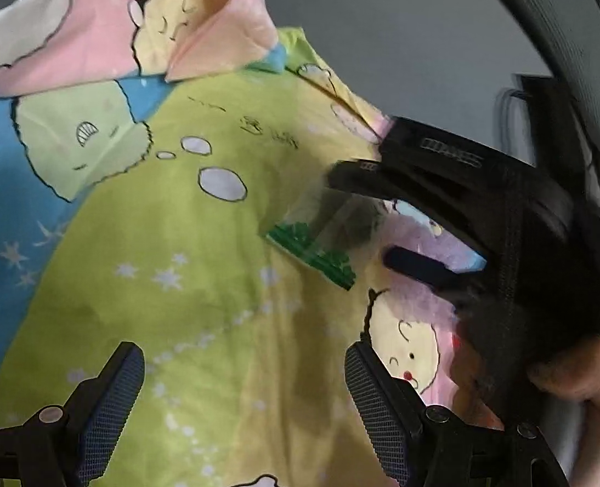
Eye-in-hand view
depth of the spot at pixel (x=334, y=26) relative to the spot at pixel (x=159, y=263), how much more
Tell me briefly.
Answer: Around 241 mm deeper.
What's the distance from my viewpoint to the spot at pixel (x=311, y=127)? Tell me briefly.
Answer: It's roughly 354 mm from the lens.
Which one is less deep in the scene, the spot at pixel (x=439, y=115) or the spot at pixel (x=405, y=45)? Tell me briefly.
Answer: The spot at pixel (x=405, y=45) is nearer.
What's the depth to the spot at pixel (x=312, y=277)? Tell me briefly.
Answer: I'd say 242 mm.
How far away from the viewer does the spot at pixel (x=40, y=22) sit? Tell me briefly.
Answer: Its depth is about 117 mm.
